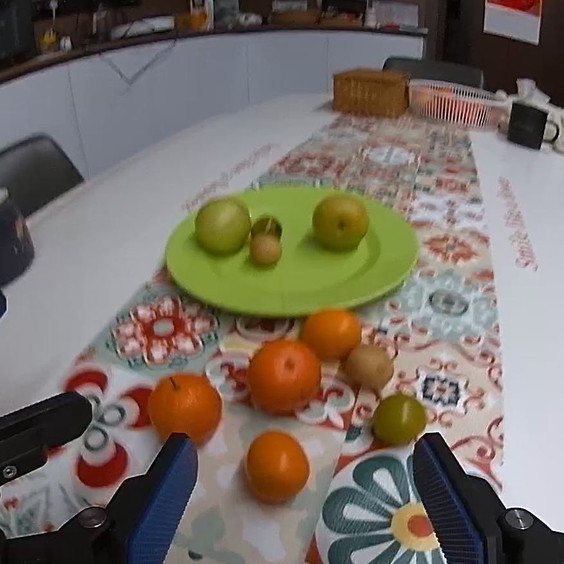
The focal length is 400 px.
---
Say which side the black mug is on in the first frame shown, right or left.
right
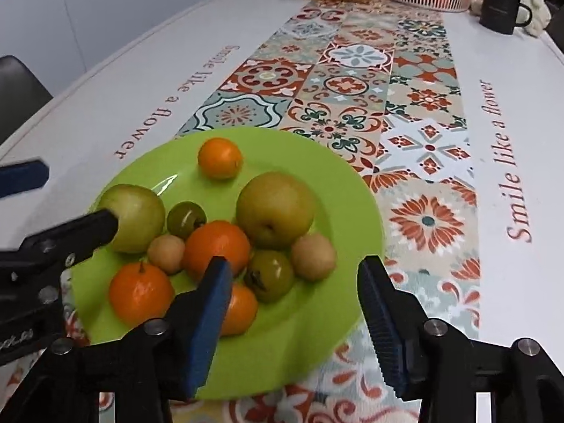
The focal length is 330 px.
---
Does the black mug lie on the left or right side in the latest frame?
right
